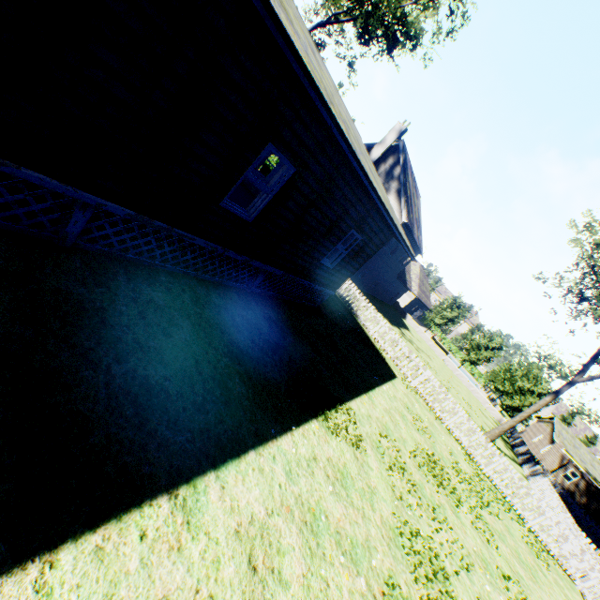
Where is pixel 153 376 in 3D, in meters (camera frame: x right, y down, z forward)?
(-2.20, 1.15, 4.50)

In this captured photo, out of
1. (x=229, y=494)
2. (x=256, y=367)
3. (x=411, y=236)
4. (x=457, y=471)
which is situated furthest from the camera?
(x=411, y=236)

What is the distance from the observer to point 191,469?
3.91 m

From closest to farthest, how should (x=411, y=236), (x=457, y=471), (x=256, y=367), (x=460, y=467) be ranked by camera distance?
1. (x=256, y=367)
2. (x=457, y=471)
3. (x=460, y=467)
4. (x=411, y=236)

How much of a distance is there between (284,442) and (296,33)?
6790 millimetres

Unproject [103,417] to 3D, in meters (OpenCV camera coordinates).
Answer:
(-2.34, 1.40, 3.57)

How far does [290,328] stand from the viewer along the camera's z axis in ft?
31.9

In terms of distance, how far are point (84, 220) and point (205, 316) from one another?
110 inches

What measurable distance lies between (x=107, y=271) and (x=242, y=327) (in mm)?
3158

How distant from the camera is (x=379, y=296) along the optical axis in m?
36.8

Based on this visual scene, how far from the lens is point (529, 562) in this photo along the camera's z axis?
10.5 metres

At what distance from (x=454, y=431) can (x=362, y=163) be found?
1484 cm

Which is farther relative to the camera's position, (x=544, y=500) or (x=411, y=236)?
(x=411, y=236)

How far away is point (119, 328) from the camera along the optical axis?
184 inches

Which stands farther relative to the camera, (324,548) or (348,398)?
(348,398)

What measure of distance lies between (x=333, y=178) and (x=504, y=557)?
40.9 ft

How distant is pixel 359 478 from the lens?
656 centimetres

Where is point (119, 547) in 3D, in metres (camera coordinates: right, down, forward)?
(-1.71, 2.35, 2.84)

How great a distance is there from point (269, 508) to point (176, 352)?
9.31ft

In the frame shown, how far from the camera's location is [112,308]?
4848mm

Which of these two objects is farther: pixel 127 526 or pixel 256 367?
pixel 256 367

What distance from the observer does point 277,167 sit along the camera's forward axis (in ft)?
197

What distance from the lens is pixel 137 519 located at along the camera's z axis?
10.2ft
